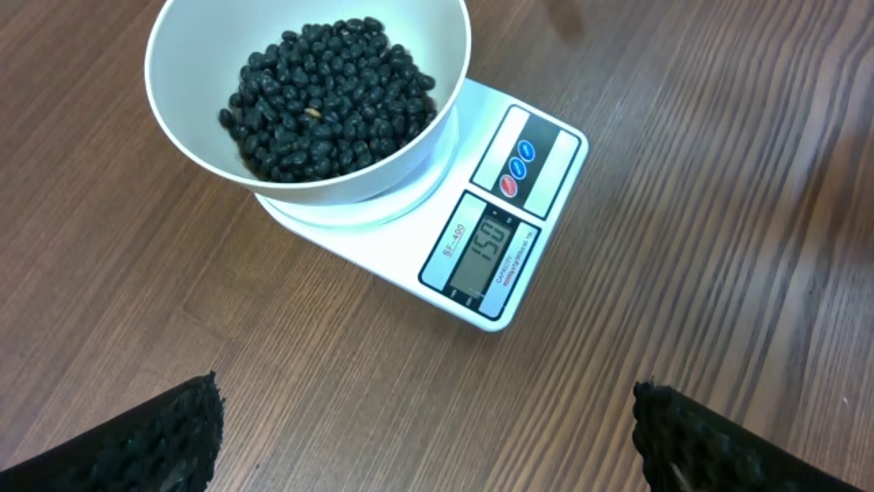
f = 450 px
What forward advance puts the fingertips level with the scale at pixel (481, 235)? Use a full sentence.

In the gripper's forward direction, the gap from the tips to the scale at pixel (481, 235) measures 7.3 inches.

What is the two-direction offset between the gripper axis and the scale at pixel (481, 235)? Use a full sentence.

In the gripper's own frame, pointing the fingers straight at the scale at pixel (481, 235) calls for a shift of 1.1 inches right and 1.8 inches down.

